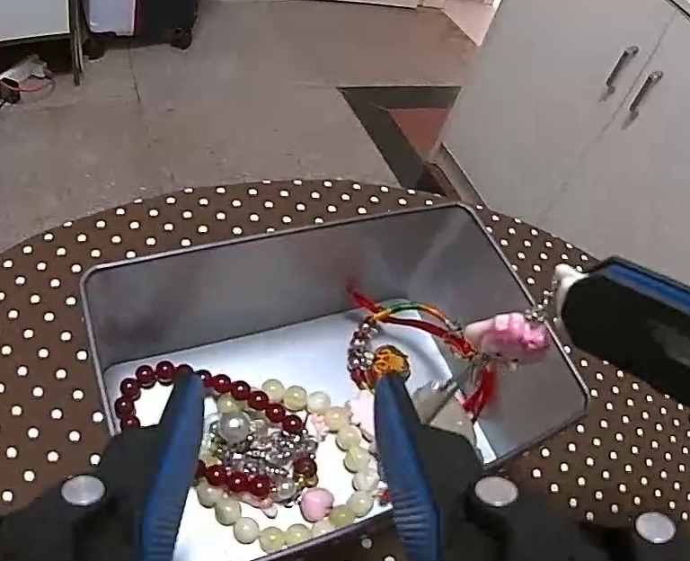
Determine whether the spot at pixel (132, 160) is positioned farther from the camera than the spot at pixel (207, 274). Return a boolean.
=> True
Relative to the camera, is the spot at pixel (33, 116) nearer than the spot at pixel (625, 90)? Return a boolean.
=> False
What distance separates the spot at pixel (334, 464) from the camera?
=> Approx. 0.205 metres.
